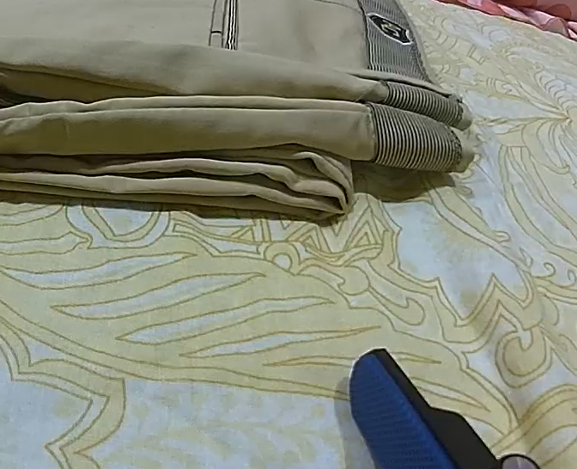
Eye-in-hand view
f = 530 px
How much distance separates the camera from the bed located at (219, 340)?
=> 0.125 meters
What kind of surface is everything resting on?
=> It's a cloth with a yellow and white pattern, which looks like a bedspread.
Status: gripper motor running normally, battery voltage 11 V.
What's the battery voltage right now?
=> The battery voltage is 11 V.
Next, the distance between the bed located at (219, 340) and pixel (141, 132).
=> 0.064 meters
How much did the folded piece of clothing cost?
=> I can't tell its price from the photo.
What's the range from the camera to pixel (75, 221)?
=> 0.144 meters
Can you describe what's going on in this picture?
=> A folded khaki garment with striped trim lies on a pale fabric with a yellow swirling pattern. A blue and black gripper tip reaches in from the bottom, and a bit of pink fabric shows in the top right corner.
